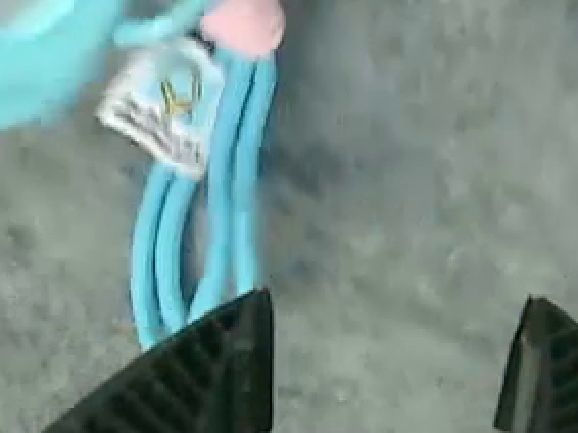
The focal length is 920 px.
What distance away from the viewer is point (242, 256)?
0.748 ft

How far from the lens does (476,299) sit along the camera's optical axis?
0.763 feet

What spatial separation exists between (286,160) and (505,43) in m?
0.059

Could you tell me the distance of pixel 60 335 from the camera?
9.51 inches

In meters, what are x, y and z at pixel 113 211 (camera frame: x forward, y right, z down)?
(0.230, -0.043, -0.001)

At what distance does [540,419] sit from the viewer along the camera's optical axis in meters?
0.106

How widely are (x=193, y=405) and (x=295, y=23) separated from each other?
12.4 cm

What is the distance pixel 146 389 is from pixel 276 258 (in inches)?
4.83

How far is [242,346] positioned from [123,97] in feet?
0.382

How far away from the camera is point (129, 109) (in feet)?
0.727

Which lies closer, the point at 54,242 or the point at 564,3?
the point at 564,3

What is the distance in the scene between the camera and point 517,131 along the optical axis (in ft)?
0.716

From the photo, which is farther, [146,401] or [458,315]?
[458,315]

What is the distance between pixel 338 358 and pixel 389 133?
0.061 meters

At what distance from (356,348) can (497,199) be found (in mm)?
53

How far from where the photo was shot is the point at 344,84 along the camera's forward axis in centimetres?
21.7

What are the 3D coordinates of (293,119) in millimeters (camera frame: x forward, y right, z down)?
(220, 1, -23)

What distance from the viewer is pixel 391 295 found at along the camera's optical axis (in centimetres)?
23.3

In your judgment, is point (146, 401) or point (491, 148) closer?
point (146, 401)

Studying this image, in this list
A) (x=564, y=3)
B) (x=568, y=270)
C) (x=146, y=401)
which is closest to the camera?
(x=146, y=401)

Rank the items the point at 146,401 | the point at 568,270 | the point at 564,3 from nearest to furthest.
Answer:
the point at 146,401
the point at 564,3
the point at 568,270

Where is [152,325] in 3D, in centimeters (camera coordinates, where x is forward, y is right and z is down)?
(23.7, -3.4, 2.8)

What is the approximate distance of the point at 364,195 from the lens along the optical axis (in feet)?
0.738
